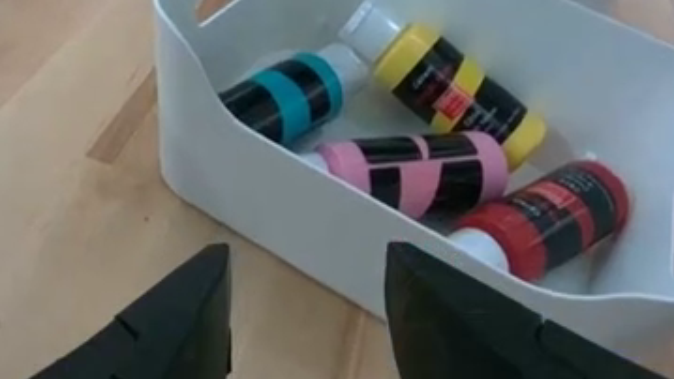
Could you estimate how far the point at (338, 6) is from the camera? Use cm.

Approximately 28.7 cm.

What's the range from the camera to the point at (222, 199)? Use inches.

Approximately 8.7 in.

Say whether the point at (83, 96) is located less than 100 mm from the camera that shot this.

No.

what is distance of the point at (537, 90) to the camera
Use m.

Approximately 0.283 m.

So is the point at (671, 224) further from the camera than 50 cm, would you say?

No.

